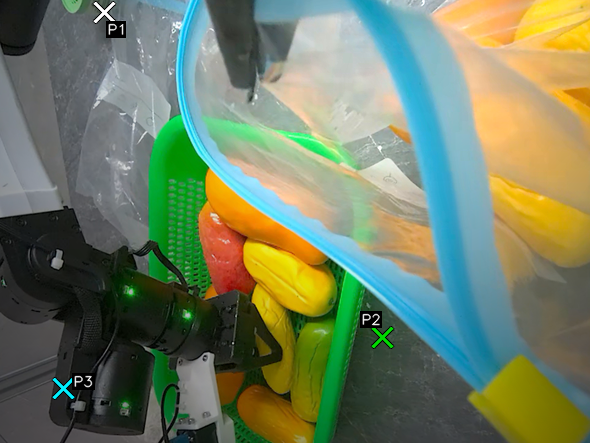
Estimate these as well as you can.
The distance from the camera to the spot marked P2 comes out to 42 centimetres.
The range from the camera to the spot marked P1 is 60 centimetres.
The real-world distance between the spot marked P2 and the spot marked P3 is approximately 30 centimetres.
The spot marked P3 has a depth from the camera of 27 centimetres.
